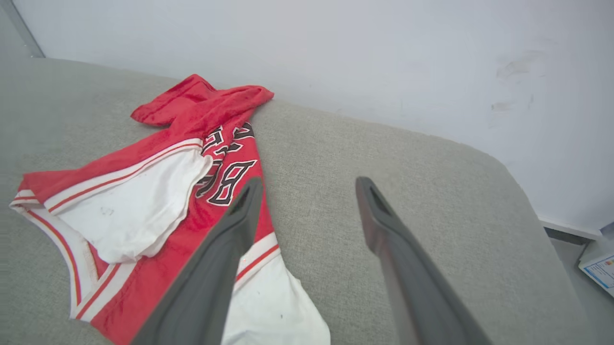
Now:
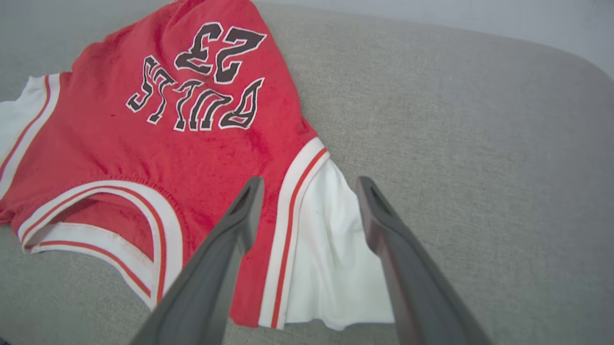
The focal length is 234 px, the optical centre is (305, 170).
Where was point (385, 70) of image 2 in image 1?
[327, 163]
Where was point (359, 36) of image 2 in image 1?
[308, 131]
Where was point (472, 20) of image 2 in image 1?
[404, 116]
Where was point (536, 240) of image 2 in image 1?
hidden
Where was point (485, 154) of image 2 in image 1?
hidden
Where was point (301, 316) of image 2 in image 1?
out of view
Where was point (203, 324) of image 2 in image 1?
on the gripper
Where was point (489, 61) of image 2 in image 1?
[409, 158]
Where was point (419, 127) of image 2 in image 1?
[352, 216]
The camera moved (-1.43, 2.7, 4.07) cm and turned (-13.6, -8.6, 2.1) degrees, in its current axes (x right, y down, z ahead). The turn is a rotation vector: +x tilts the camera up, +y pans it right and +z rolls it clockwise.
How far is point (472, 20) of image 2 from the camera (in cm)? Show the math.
Same point in image 1: (404, 116)
Lens distortion: too large to triangulate
Depth ≈ 45.2 cm
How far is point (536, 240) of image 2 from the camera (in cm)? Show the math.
Same point in image 1: hidden, so can't triangulate
Depth ≈ 16.9 cm
